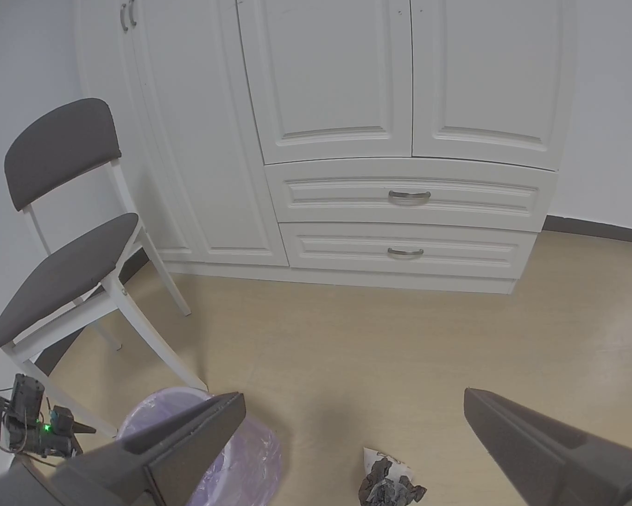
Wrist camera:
[request] What's the camera's distance to point (413, 410) in inches? Leave out the unit.
[reply] 17.8
[request] Please tell me the depth of point (402, 139) as seen from the camera. Give it in inches. Leave out the unit.
[reply] 20.9
[request] Which is closer to the camera if you compare point (260, 181) and point (432, 460)?
[reply] point (432, 460)
[request] Depth of point (330, 450) from the viewer in inches? Leave out the unit.
[reply] 16.4
[request] need distance point (368, 352) to point (402, 139)
Give it in inches. Leave out the unit.
[reply] 22.0
